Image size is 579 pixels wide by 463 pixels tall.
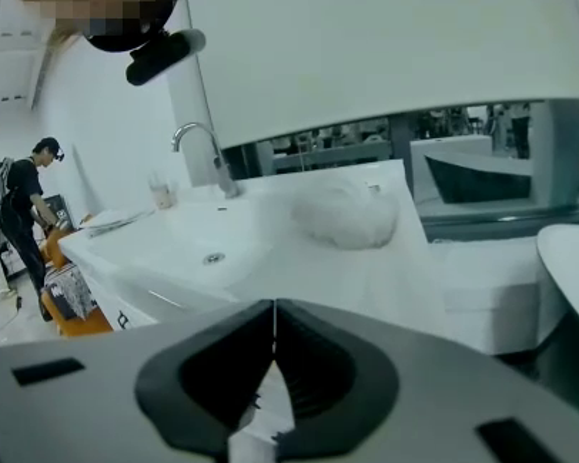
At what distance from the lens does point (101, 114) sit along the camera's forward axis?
3.058 feet

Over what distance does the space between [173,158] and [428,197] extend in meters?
1.414

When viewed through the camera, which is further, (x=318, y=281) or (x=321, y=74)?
(x=321, y=74)

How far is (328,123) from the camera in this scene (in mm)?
672

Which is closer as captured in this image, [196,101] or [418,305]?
[418,305]

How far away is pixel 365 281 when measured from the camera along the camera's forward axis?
0.214m

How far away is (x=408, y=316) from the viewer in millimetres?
151

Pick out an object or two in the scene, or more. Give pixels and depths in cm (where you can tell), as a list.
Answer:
- faucet [213,158]
- sink [176,238]: 74.4 cm
- person [30,201]

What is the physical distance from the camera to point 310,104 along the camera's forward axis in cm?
66.0

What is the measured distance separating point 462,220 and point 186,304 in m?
1.074

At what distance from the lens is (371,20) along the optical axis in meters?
0.440

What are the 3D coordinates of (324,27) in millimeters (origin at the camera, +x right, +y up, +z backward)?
(126, 649, -502)

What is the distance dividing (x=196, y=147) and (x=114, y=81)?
2.265ft

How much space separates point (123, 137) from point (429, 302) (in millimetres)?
1387

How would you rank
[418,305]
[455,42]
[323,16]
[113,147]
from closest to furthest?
[418,305] < [455,42] < [323,16] < [113,147]

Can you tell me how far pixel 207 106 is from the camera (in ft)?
2.725

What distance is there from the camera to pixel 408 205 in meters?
0.301

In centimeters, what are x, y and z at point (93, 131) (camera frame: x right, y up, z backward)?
(-138.2, 63.8, -105.8)
